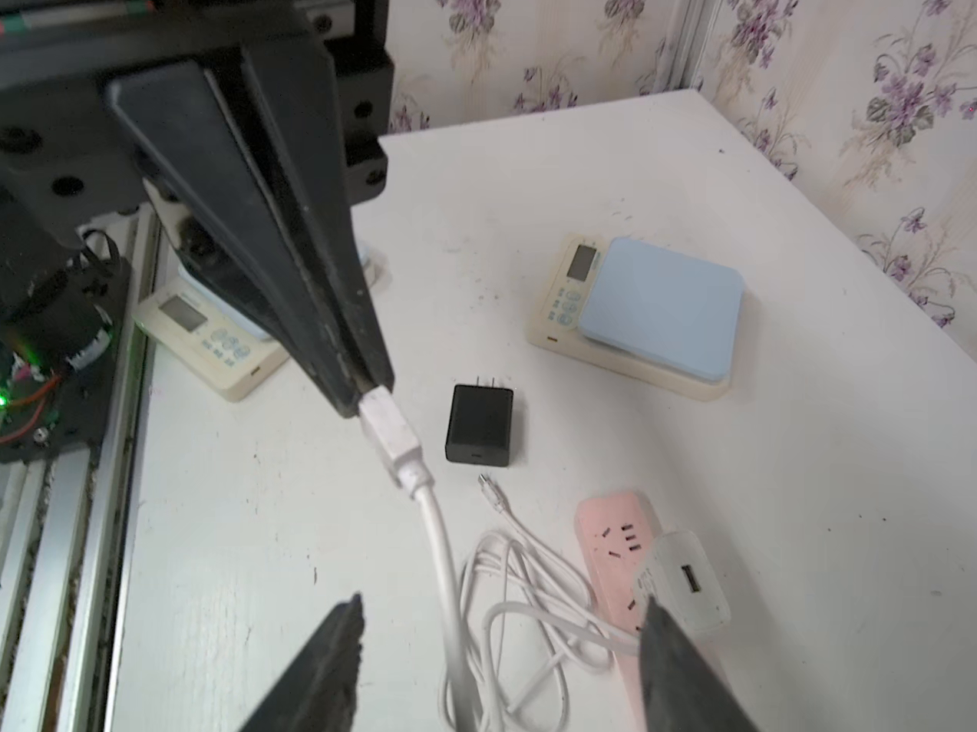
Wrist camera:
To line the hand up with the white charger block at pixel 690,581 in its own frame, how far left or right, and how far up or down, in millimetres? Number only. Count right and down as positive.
[100, 132]
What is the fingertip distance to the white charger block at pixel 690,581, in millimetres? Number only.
207
